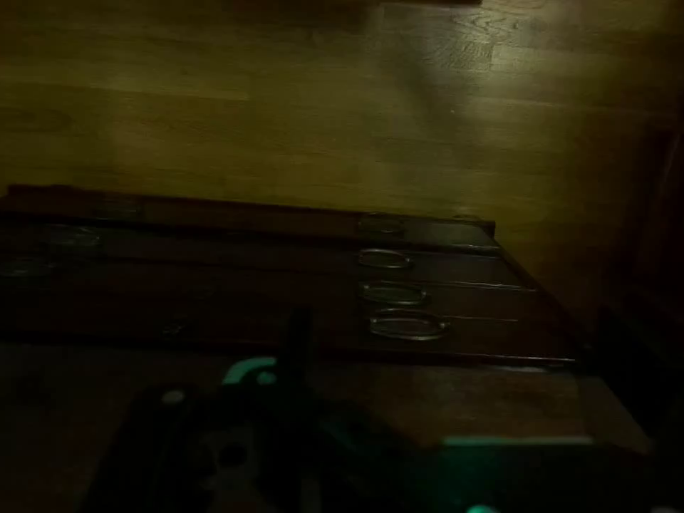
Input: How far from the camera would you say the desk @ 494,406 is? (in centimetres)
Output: About 51.4 cm
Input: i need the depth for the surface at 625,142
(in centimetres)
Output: About 126.0 cm
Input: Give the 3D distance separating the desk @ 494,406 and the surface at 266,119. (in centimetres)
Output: About 94.3 cm
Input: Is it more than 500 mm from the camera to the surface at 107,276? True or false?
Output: True
